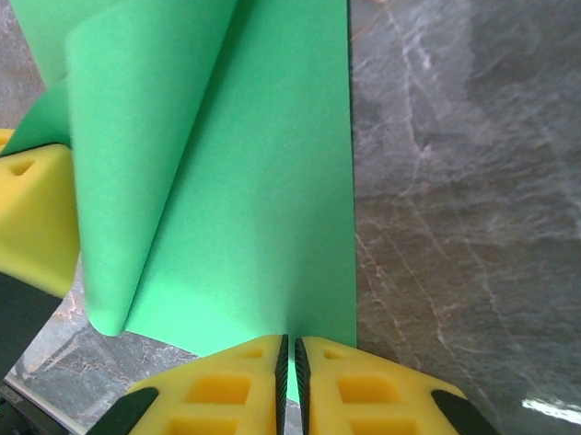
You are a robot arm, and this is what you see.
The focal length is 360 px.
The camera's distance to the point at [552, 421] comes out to 0.063 meters.
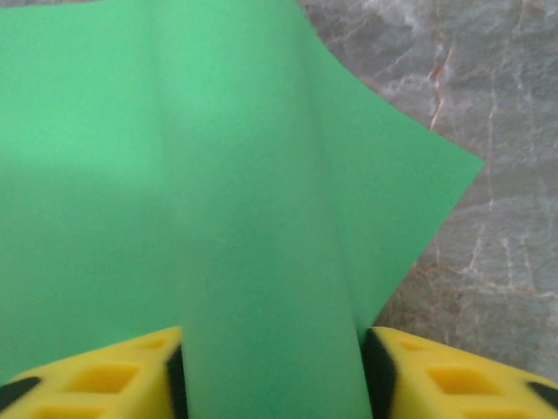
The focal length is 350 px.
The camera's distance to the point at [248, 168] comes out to 0.067 meters.
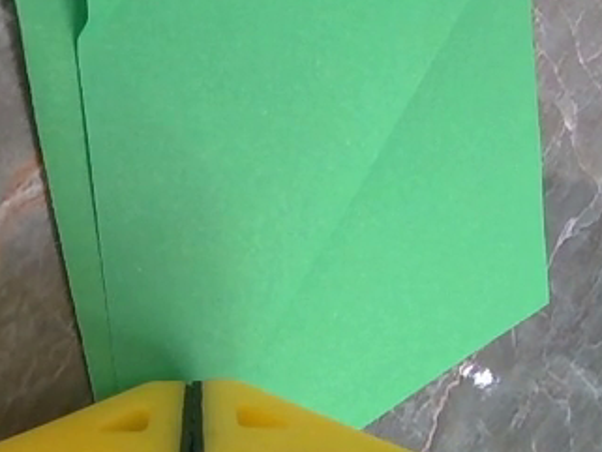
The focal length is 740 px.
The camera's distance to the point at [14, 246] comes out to 0.078 meters.
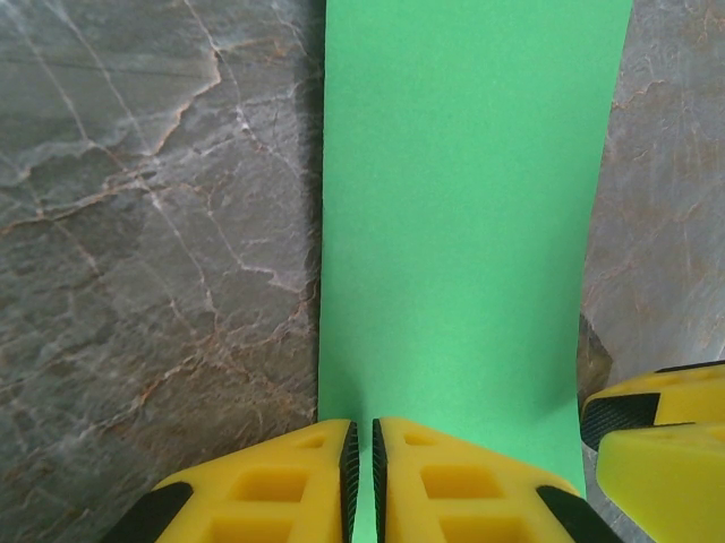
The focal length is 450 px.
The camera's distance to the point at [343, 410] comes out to 0.091 meters.
